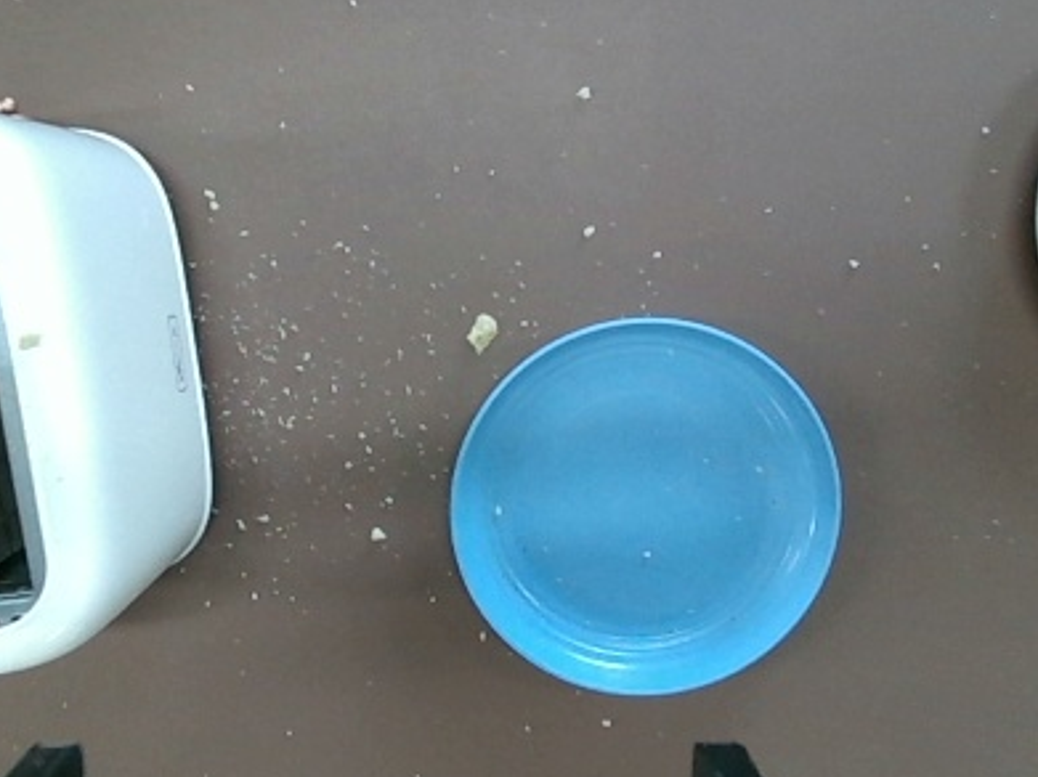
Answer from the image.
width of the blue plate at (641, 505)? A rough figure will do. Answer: Best guess: 20cm.
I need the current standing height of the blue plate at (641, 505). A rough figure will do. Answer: It stands 2cm high.
